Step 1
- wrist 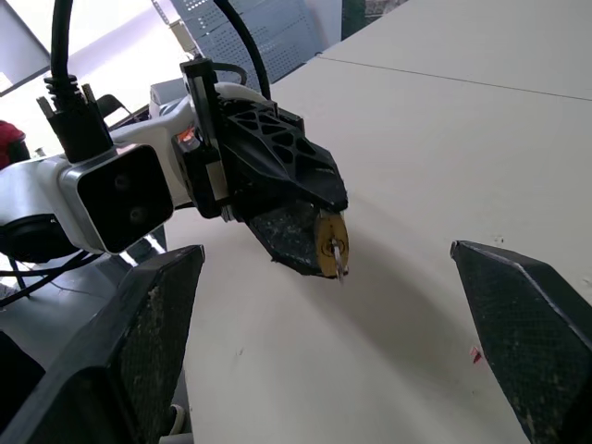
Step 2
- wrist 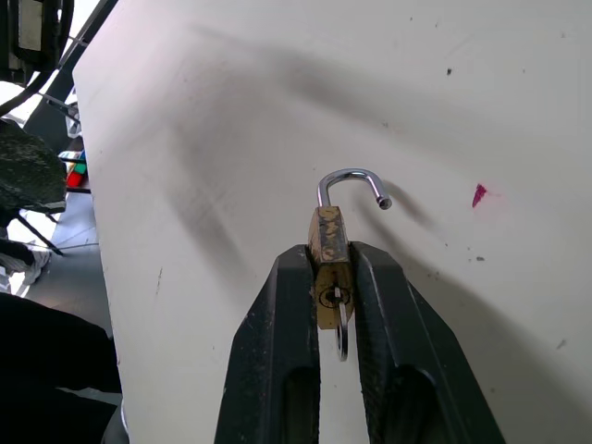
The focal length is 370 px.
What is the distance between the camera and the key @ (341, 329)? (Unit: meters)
about 0.095 m
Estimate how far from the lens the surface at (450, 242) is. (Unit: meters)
about 0.108 m
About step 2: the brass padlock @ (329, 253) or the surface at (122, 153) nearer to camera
the brass padlock @ (329, 253)
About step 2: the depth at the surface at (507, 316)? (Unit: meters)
about 0.092 m
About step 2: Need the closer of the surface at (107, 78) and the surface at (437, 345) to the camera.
the surface at (437, 345)
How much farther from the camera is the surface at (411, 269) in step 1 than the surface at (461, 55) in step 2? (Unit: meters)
0.114 m
